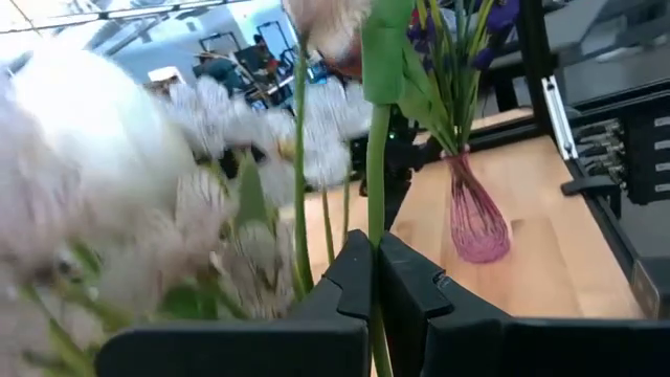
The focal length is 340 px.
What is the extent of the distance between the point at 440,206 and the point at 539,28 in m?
0.337

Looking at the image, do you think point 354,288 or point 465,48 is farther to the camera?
point 465,48

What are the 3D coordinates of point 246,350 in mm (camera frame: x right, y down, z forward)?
(-10, 17, 36)

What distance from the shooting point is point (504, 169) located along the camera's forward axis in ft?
2.036

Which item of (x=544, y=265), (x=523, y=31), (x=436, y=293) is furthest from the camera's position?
(x=523, y=31)

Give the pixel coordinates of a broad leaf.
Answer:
[389,52]

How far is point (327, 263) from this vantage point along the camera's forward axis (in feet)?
1.877

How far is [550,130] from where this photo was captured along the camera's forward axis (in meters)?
0.641

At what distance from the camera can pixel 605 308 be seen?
0.327m

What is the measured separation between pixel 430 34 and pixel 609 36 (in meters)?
3.688

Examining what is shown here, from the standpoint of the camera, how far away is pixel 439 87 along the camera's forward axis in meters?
0.348

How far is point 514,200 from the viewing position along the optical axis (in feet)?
1.736

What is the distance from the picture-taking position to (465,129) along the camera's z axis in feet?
1.252

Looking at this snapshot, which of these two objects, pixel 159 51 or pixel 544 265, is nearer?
pixel 544 265

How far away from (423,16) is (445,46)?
1.46 inches

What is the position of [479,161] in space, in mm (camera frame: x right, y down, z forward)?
(285, -62, 678)

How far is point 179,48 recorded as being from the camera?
419.3cm

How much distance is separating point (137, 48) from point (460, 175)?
15.695 ft
